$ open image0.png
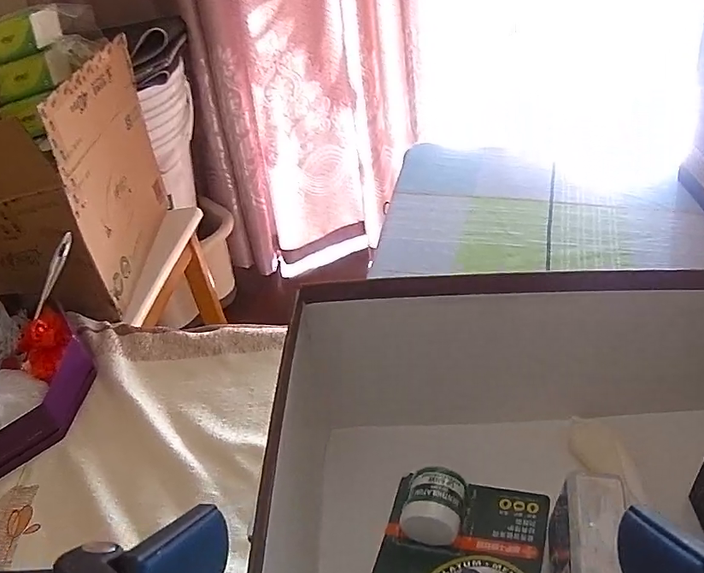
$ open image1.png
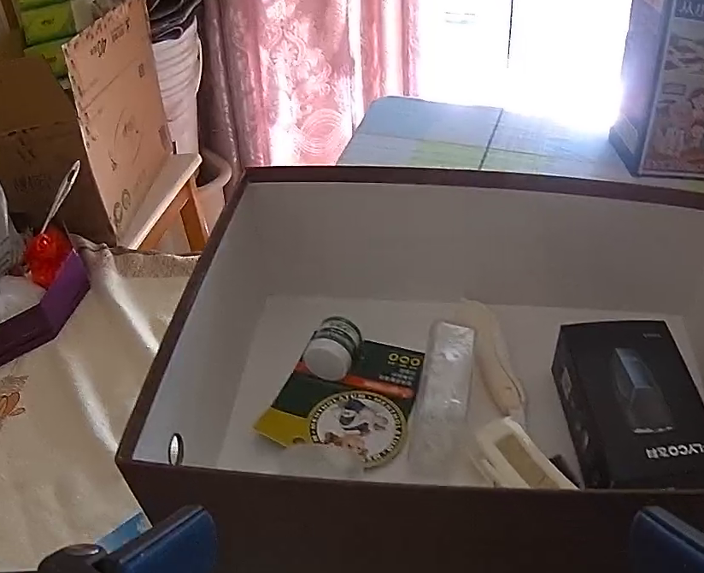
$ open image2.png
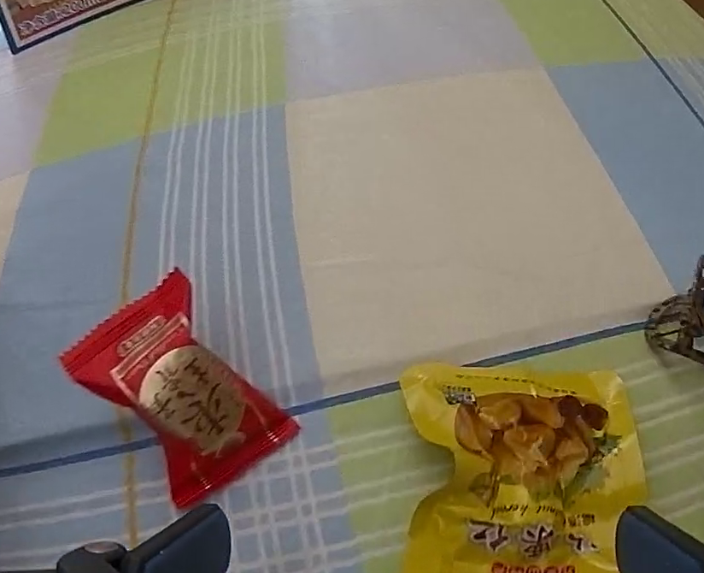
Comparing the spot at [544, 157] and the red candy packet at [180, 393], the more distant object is the spot at [544, 157].
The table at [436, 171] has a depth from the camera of 28.3 centimeters.
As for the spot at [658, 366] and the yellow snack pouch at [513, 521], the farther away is the spot at [658, 366].
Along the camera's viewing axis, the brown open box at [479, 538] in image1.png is 25.3 centimeters out.
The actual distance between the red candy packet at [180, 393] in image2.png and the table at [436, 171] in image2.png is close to 15.5 centimeters.
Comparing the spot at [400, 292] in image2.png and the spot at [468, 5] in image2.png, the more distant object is the spot at [468, 5] in image2.png.
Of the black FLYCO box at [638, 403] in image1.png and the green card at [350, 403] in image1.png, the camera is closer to the black FLYCO box.
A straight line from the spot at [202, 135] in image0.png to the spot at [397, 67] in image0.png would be 51.2 centimeters long.
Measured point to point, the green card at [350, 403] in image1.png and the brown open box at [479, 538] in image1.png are 17.3 centimeters apart.
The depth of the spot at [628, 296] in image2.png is 23.5 centimeters.
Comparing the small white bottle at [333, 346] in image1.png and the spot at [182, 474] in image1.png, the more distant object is the small white bottle at [333, 346] in image1.png.
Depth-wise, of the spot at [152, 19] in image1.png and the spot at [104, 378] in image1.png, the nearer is the spot at [104, 378] in image1.png.
